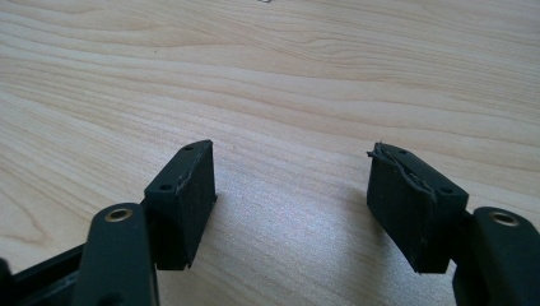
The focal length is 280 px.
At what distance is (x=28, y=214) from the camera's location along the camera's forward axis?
10.0 centimetres

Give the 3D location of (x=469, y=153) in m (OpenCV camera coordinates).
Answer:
(0.088, 0.000, 0.121)

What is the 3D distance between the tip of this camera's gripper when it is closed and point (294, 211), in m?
0.018

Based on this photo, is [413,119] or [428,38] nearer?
[413,119]

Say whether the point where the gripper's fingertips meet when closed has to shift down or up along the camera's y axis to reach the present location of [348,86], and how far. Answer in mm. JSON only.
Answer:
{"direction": "up", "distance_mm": 42}

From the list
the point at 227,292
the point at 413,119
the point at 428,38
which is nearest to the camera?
the point at 227,292

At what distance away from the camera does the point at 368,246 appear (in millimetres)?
96

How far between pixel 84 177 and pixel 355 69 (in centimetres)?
14.1

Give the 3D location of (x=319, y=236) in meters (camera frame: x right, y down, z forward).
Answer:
(0.018, 0.030, 0.098)

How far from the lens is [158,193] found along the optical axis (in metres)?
0.062

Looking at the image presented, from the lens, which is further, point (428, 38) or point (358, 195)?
point (428, 38)

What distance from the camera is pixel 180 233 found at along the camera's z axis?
0.214 feet

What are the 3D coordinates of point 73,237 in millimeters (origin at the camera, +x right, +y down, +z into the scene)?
(-68, 30, 95)

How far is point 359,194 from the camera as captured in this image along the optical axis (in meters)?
0.108

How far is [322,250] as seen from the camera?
95 millimetres

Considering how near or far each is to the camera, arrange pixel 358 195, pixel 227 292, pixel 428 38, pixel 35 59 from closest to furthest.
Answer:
pixel 227 292
pixel 358 195
pixel 35 59
pixel 428 38

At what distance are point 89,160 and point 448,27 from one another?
0.223 meters

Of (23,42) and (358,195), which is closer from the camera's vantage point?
(358,195)

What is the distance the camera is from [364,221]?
10.2 cm

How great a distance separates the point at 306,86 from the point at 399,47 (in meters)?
0.070

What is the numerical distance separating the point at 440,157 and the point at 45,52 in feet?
0.700

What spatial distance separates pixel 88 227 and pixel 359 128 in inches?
4.60

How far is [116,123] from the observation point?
12.7 centimetres

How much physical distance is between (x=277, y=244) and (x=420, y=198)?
0.161ft

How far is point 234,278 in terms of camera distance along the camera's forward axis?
3.51 inches

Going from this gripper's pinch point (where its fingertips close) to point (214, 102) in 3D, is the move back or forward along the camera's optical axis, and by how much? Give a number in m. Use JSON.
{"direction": "forward", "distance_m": 0.024}

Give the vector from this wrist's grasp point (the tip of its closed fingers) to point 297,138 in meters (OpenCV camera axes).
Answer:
(0.004, -0.013, 0.011)
